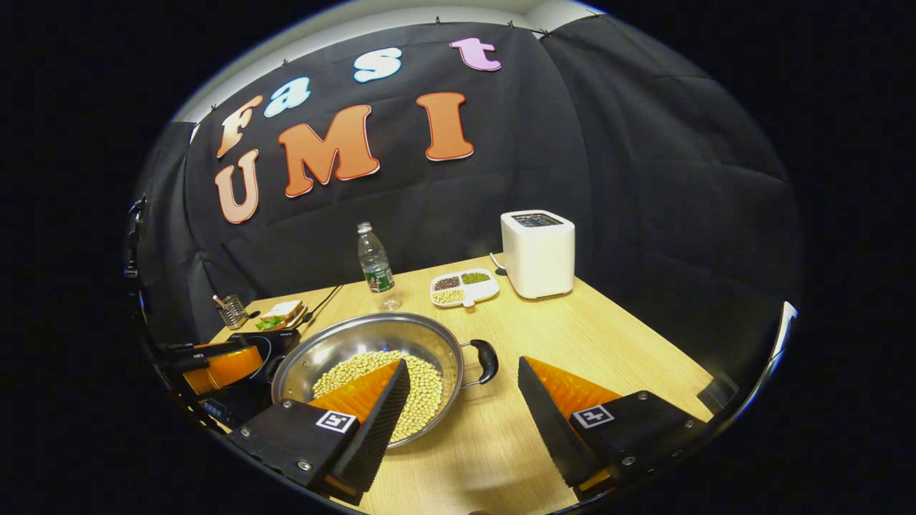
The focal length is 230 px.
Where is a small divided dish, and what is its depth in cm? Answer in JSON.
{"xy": [456, 294], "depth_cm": 49.1}
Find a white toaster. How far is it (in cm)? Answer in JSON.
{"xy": [539, 233], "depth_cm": 37.8}
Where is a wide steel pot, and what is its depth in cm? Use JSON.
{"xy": [408, 333], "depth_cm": 32.7}
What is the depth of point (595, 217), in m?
0.806
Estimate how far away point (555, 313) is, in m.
0.382
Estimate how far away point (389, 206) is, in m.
0.704
